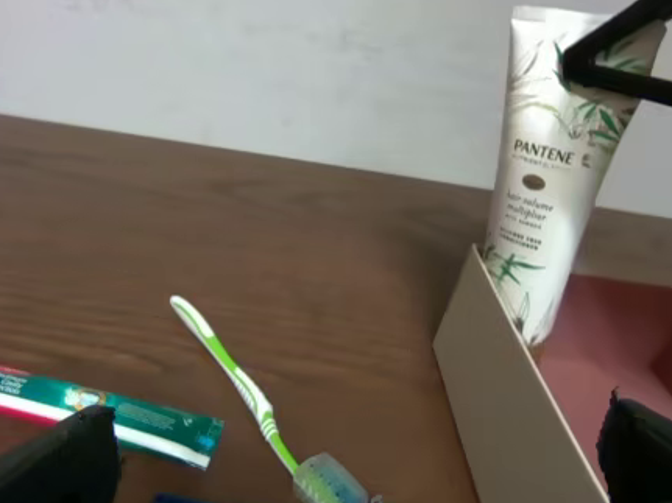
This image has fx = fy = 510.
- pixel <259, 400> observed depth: 29 cm
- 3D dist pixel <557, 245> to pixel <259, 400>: 19 cm
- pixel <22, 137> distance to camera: 52 cm
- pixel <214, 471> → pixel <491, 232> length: 20 cm
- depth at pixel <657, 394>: 36 cm
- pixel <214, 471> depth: 26 cm
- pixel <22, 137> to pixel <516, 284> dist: 50 cm
